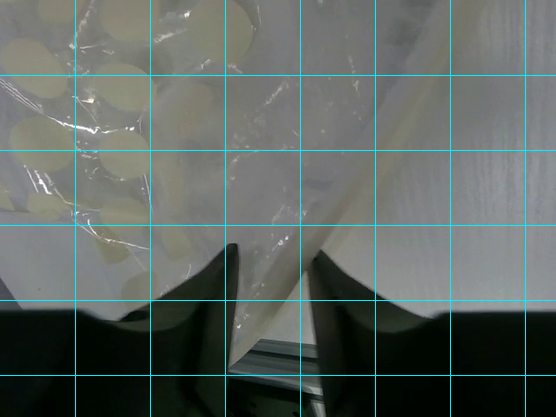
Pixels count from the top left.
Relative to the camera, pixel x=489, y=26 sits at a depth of 4.9 in.
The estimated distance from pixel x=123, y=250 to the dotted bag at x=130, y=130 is 4.2 in.
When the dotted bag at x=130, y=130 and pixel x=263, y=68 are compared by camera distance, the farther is the dotted bag at x=130, y=130.
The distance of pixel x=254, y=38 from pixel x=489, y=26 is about 3.9 in.
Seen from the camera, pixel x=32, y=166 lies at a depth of 10.7 in.
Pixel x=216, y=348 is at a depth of 3.6 in.
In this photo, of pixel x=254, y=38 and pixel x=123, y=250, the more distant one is pixel x=123, y=250.
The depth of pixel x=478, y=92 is 5.3 in.
